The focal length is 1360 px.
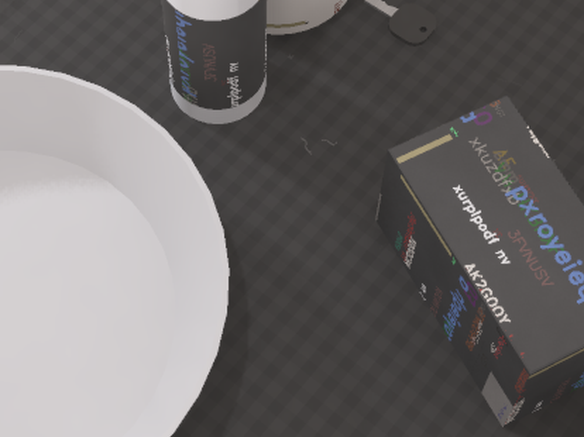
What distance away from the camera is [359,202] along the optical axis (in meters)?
0.706

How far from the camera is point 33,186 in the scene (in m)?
0.701

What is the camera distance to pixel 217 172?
711mm

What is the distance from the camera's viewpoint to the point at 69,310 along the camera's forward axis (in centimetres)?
67.1

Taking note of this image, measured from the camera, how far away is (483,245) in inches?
24.10

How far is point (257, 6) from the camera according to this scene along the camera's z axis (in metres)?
0.646

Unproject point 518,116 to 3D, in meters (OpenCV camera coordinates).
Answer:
(0.107, -0.048, 0.642)

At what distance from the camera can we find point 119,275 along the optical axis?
680 millimetres

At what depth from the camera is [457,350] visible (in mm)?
667

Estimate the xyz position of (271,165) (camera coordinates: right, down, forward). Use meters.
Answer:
(-0.011, -0.028, 0.714)
